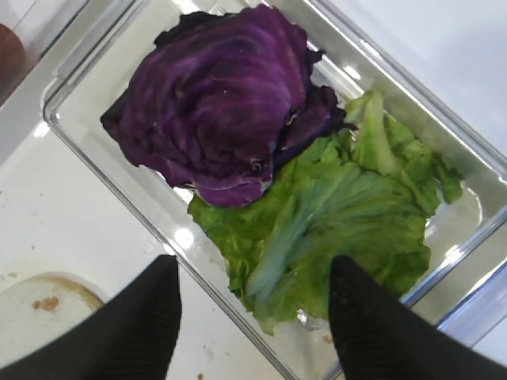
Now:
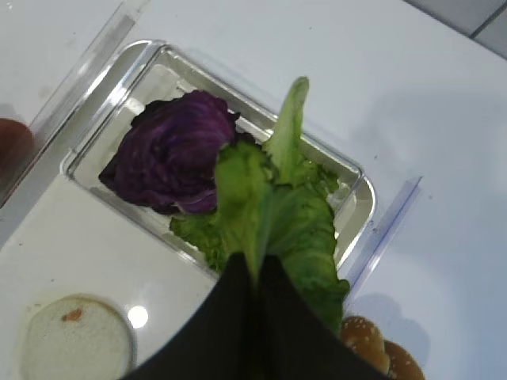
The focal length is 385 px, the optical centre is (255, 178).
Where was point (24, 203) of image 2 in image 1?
[7, 138]
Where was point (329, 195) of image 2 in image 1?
[441, 204]
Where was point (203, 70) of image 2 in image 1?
out of view
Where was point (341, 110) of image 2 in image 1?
[492, 64]
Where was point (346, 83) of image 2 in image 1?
out of view
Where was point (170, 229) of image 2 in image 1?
[189, 212]
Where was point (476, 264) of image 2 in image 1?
out of view
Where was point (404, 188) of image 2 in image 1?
out of view
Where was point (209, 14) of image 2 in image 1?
out of view
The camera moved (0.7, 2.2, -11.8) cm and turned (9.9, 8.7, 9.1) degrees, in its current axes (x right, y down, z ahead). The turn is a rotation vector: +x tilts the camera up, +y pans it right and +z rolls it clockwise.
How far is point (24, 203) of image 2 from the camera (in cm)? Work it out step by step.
In image 1: (7, 138)
Lens distortion: small
With the camera's turn undone = (7, 138) rotated by (-9.9, -8.7, -9.1) degrees = (-85, 254)
Shift in x = -85 - 24 = -109 px
Pixels from centre = -85 - 255 = -340 px
Depth = (focal length * move right - pixels from centre * move ahead) / shift = (385 * 0.7 - (-340) * (-11.8)) / (-109) = (269.5 - 4012) / (-109) = -3742.5 / (-109) = 34.3 cm
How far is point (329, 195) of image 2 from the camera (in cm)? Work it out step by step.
In image 1: (441, 204)
Lens distortion: small
With the camera's turn undone = (441, 204) rotated by (-9.9, -8.7, -9.1) degrees = (383, 244)
Shift in x = 383 - 329 = 54 px
Pixels from centre = 383 - 255 = 128 px
Depth = (focal length * move right - pixels from centre * move ahead) / shift = (385 * 0.7 - 128 * (-11.8)) / 54 = (269.5 - (-1510.4)) / 54 = 1779.9 / 54 = 33.0 cm
